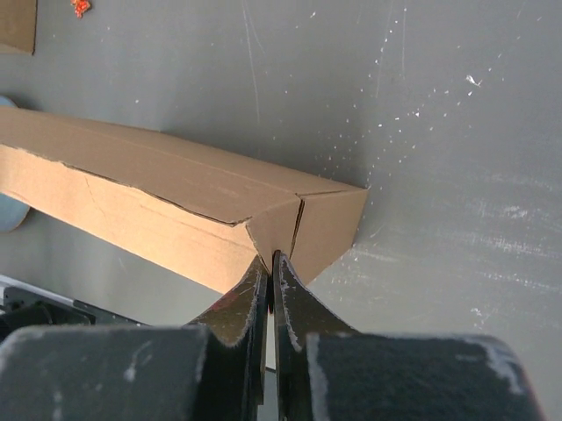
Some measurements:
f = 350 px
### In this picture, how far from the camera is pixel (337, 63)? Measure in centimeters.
Roughly 32.9 centimeters.

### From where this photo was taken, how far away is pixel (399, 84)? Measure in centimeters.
Roughly 30.9 centimeters.

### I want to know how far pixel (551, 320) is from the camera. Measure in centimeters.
Roughly 27.7 centimeters.

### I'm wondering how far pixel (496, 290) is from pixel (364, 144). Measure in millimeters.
Roughly 172 millimeters.

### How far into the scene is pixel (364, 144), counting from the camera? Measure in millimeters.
Roughly 325 millimeters.

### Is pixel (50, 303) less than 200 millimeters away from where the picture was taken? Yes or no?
No.

